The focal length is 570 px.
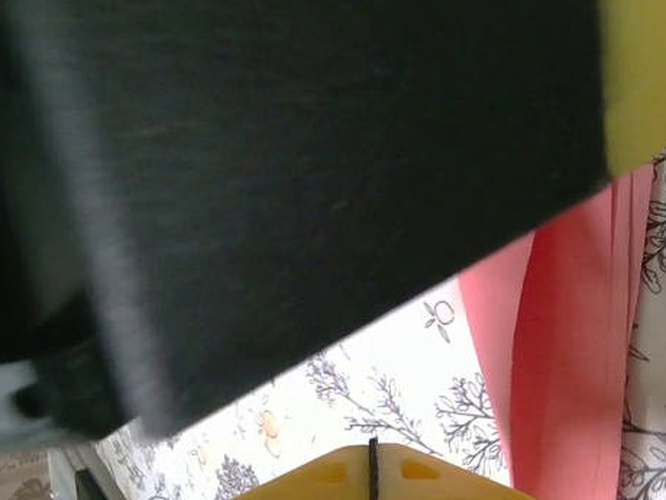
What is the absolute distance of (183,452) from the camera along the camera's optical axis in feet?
0.96

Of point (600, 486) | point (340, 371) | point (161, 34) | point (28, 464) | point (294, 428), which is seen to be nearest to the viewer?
point (161, 34)

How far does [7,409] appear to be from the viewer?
0.04 meters

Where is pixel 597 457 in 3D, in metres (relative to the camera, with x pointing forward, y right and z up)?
(0.100, 0.049, -0.038)

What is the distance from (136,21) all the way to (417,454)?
0.235 ft

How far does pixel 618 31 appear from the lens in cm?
3.1

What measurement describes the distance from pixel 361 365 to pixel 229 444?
11.1cm

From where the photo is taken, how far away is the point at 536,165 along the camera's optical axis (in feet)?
0.11

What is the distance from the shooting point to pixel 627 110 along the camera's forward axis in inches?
1.28

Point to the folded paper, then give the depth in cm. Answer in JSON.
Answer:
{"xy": [565, 329], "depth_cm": 10.2}

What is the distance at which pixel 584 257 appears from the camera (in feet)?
0.32

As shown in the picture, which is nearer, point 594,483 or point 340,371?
point 594,483

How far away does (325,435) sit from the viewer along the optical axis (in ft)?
0.59

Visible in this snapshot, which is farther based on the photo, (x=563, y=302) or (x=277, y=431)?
(x=277, y=431)

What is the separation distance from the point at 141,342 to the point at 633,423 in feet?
0.30

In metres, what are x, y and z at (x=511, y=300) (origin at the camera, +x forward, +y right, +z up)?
(0.111, 0.036, -0.010)

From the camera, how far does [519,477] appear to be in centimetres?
11.4

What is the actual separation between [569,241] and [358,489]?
0.06m
